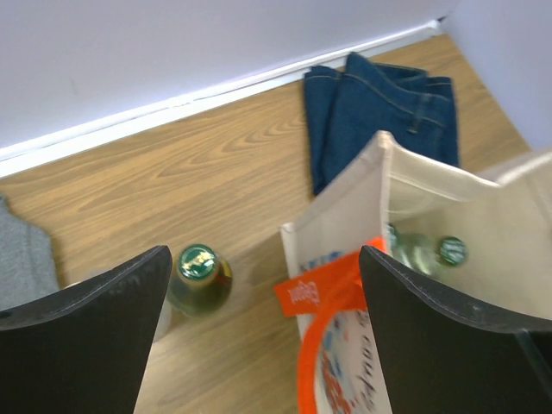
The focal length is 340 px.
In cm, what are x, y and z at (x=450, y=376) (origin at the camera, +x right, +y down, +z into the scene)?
(3.7, 3.5, 7.2)

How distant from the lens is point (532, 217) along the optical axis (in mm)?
250

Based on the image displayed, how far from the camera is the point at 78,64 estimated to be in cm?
34.7

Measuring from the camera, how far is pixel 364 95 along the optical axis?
19.34 inches

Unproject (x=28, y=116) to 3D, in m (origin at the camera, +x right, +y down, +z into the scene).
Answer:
(-0.281, -0.107, 0.376)

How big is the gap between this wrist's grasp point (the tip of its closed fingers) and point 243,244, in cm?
28.2

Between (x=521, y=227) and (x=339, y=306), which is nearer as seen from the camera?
(x=339, y=306)

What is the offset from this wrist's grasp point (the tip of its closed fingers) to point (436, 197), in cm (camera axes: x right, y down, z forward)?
(11.5, -2.8, 8.2)

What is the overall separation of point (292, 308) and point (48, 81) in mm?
353

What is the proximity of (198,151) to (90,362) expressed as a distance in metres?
0.389

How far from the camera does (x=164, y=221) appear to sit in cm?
41.5

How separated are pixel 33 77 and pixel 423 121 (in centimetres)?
49.1

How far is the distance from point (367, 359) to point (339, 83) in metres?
0.401

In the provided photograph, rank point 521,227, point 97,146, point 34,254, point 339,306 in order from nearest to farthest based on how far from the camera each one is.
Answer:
point 339,306, point 521,227, point 34,254, point 97,146

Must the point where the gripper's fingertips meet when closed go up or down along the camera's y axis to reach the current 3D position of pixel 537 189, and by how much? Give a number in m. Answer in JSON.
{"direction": "up", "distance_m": 0.034}

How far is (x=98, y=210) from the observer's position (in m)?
0.402

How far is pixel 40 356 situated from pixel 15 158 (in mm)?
438

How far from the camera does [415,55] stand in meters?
0.600

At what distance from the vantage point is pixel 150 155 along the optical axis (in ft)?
1.435

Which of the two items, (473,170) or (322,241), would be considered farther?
(473,170)

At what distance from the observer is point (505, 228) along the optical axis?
0.273 metres

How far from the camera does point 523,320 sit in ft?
0.223

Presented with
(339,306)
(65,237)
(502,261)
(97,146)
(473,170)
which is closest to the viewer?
(339,306)

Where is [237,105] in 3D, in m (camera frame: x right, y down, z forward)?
(-0.059, -0.153, 0.489)

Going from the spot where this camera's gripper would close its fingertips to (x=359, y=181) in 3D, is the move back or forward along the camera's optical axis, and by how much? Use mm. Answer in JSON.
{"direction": "forward", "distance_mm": 90}

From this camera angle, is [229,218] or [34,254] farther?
[229,218]

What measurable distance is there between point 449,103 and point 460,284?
313 millimetres
